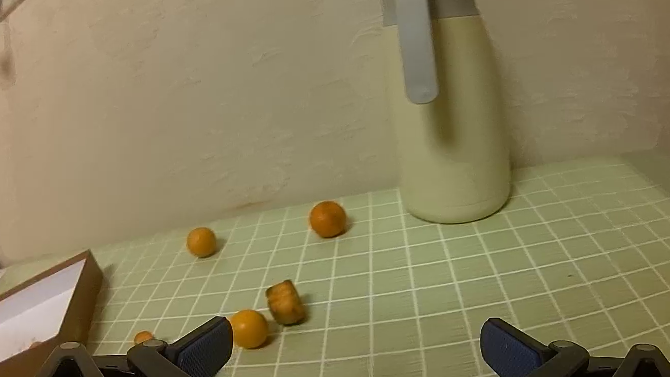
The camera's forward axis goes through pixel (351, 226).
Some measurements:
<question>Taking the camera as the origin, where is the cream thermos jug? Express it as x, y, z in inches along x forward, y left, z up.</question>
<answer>[12.5, -3.4, 5.9]</answer>
